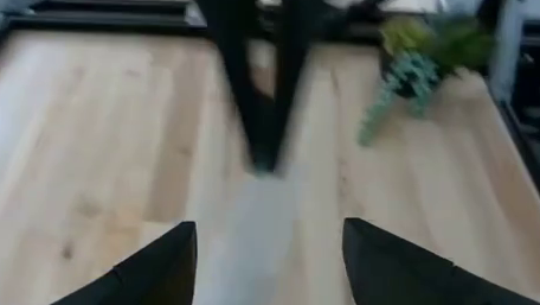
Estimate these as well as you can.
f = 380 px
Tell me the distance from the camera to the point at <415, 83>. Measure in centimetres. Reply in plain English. I'd say 50.0 centimeters.
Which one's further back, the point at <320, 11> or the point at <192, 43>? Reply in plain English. The point at <192, 43>, it's more distant.
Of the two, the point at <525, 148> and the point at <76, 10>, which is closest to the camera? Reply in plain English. The point at <525, 148> is nearer.
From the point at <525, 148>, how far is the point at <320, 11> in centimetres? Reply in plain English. That's roughly 50.7 centimeters.
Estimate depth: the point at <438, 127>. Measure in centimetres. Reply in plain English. Roughly 52.5 centimeters.
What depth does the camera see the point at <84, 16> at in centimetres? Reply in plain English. 60.1 centimeters, roughly.
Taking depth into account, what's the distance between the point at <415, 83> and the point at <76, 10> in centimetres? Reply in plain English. Looks like 53.4 centimeters.
